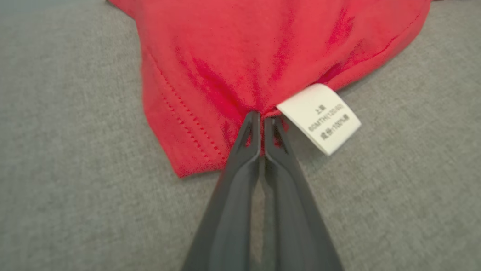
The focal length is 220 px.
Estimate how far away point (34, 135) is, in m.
0.096
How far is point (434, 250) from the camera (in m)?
0.077
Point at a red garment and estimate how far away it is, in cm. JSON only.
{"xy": [265, 21], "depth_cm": 12.7}
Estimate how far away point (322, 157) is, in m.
0.095
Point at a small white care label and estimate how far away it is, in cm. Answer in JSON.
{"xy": [316, 109], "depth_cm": 9.3}
